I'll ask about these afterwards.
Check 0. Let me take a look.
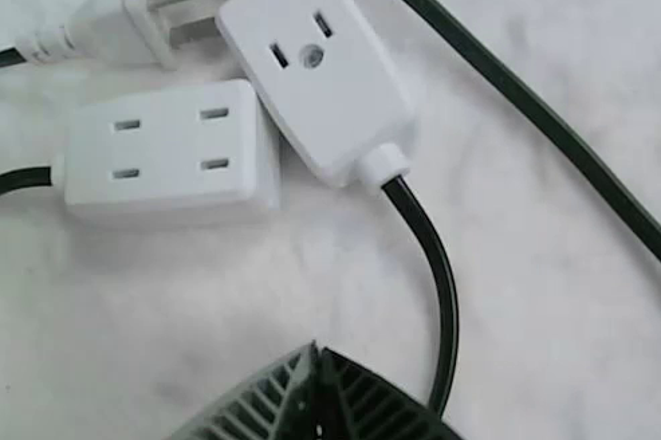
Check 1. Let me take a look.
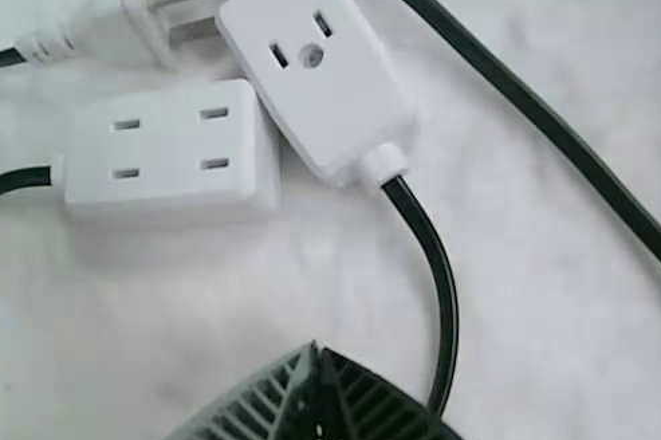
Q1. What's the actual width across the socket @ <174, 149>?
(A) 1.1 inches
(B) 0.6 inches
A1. (A) 1.1 inches

